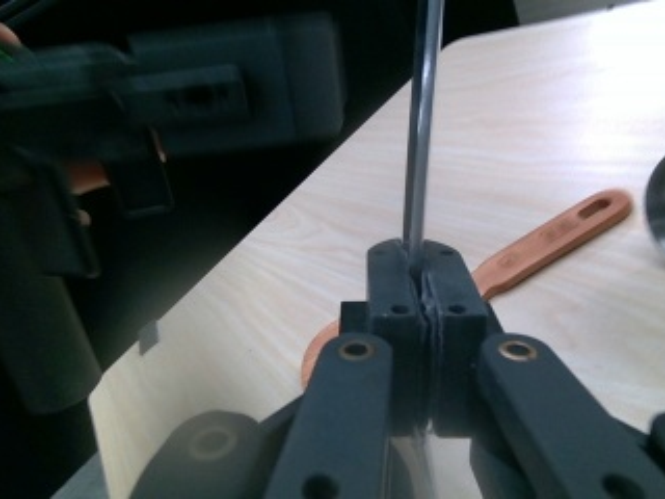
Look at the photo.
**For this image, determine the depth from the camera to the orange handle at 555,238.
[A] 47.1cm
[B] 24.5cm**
B

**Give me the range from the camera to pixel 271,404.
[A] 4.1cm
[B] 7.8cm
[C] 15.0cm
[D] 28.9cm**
D

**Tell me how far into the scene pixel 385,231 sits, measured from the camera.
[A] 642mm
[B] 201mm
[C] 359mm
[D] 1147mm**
C

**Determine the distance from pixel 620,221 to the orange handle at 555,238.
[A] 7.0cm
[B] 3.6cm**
B

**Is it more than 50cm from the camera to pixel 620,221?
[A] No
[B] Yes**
A

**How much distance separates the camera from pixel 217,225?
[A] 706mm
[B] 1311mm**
B

